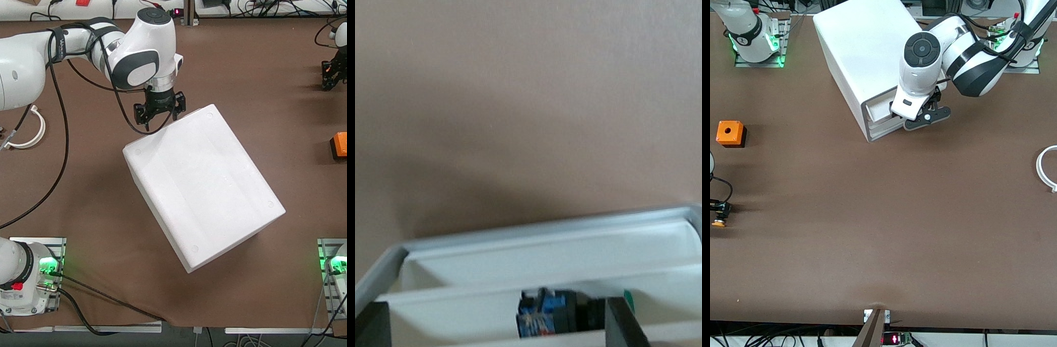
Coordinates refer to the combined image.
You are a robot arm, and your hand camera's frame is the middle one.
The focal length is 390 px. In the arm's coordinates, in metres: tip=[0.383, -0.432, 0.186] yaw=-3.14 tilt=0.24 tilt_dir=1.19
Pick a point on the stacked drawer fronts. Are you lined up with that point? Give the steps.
Stacked drawer fronts: pixel (552, 266)
Where the gripper would land: (532, 166)
Error right in the image: about 0.019 m
Error up in the image: about -0.077 m
Image right, in the arm's axes = (cos(yaw), sin(yaw)) = (cos(-3.14), sin(-3.14)) = (-1.000, -0.002)
Image up, in the arm's axes = (-sin(yaw), cos(yaw)) = (0.002, -1.000)
Move = error right * image right + error up * image up = 0.019 * (-1.000, -0.002) + (-0.077) * (0.002, -1.000) = (-0.019, 0.077) m
New position = tip + move = (0.383, -0.432) + (-0.019, 0.077) = (0.364, -0.355) m
Length of the move = sqrt((-0.019)^2 + 0.077^2) = 0.079 m
Lined up (within 0.02 m)? 0.079 >= 0.02, so no
